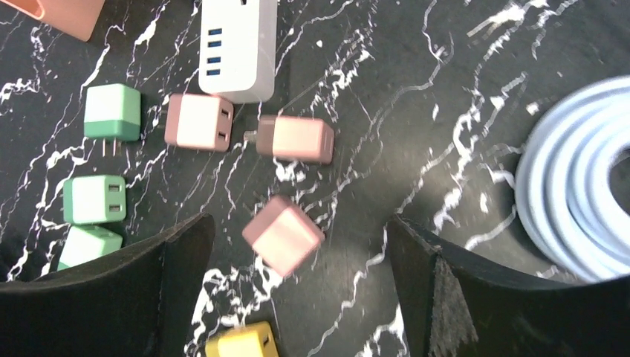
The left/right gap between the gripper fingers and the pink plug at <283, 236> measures 0.5 in left.
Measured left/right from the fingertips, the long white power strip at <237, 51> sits 1.9 in left.
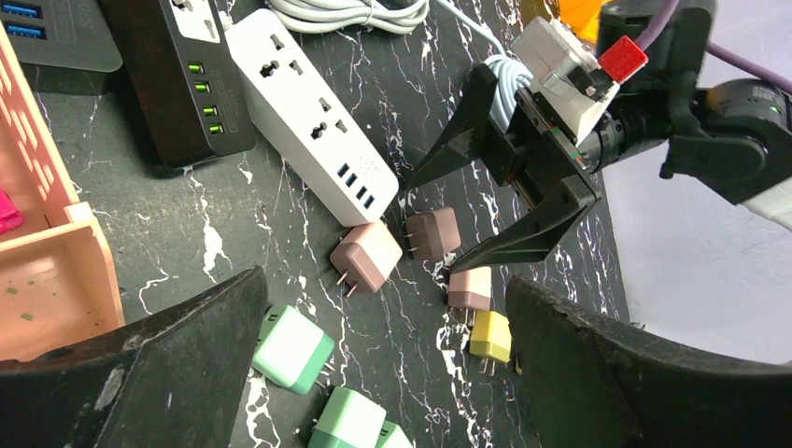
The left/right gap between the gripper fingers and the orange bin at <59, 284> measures 6.3 in left.
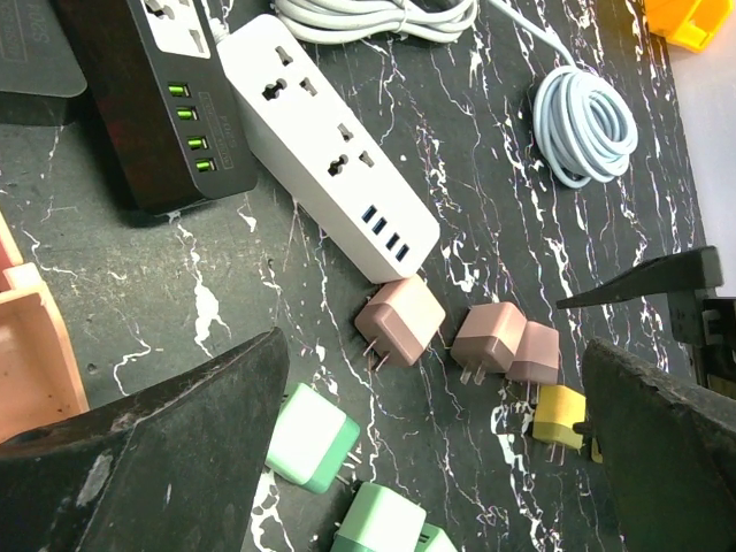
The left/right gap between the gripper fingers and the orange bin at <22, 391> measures 6.4 in left.
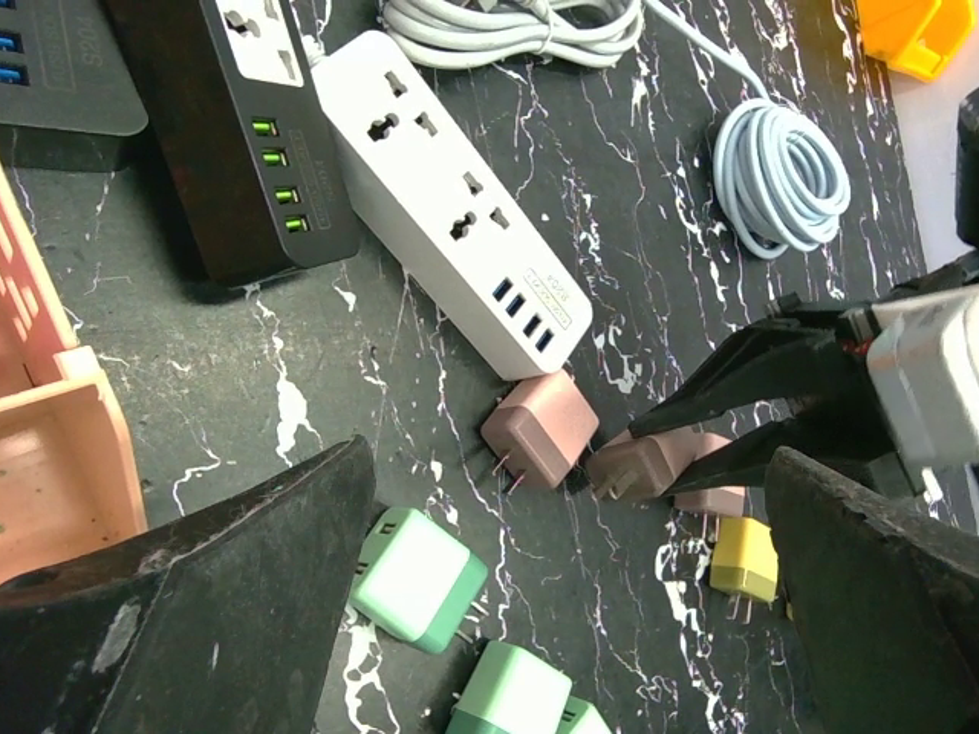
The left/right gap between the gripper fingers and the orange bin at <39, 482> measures 6.3 in left.
